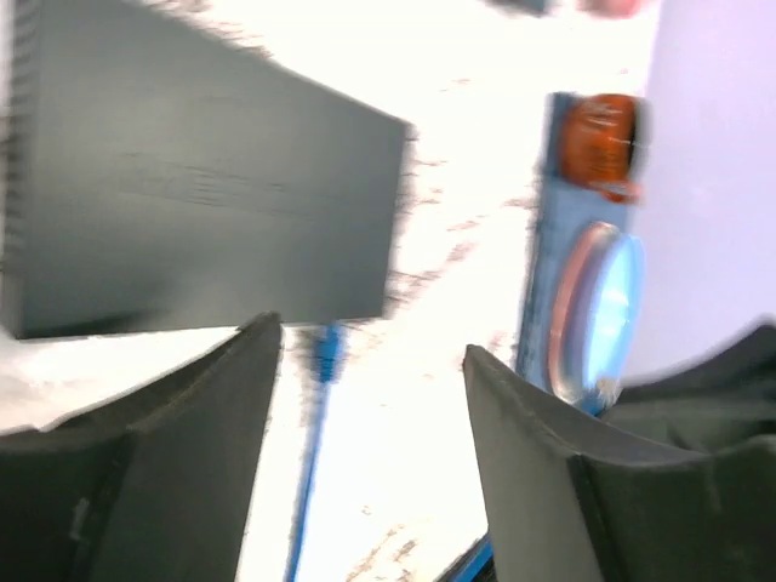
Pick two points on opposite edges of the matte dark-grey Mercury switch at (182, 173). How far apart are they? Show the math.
True size ≈ 14.9 cm
Opposite edges: (9, 166), (398, 182)
Size in the image = sqrt((398 - 9)^2 + (182 - 166)^2) = 389 px
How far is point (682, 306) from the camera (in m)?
0.636
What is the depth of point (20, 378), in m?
0.149
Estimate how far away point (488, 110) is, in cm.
32.9
